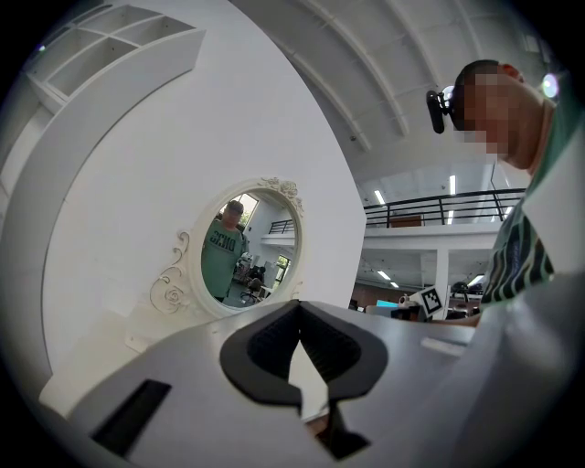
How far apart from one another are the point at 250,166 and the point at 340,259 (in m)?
0.883

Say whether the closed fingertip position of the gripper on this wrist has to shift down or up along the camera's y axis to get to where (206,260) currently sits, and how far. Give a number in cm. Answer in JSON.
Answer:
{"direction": "down", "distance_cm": 5.4}

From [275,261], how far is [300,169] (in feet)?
1.789

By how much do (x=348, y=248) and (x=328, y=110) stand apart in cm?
483.3

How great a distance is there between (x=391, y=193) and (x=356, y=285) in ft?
15.484

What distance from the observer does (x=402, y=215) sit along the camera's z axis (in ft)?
9.851

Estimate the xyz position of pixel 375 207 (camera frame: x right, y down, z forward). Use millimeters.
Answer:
(2320, -747, 3592)

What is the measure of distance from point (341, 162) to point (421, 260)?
3479mm

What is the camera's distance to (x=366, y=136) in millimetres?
3847

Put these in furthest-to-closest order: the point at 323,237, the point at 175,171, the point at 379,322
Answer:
the point at 323,237 > the point at 175,171 > the point at 379,322

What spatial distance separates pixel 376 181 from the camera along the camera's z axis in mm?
4714

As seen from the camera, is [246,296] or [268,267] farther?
[268,267]

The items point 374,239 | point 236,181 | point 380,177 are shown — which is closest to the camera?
point 236,181

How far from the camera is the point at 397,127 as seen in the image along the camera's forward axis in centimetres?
317.7

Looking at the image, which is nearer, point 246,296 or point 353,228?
point 246,296

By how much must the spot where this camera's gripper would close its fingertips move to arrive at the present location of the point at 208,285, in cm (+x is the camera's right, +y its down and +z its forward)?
(-34.1, 15.2, 36.0)

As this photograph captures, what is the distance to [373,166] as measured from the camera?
4.373 m

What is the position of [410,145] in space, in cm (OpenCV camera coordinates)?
(388.4, -291.3, 331.6)

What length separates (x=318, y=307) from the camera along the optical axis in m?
0.094

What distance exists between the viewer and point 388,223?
10.172 ft

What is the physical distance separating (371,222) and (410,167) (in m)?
2.682

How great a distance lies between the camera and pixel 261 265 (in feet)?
2.136

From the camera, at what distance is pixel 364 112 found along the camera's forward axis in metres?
3.293

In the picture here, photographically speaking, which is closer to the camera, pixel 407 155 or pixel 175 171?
pixel 175 171

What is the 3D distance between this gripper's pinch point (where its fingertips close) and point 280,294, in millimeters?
615

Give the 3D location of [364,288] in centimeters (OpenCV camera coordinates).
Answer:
(354.3, 280.7, 628.0)

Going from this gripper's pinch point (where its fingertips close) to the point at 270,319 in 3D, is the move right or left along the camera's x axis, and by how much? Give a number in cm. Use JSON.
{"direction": "left", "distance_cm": 2.3}
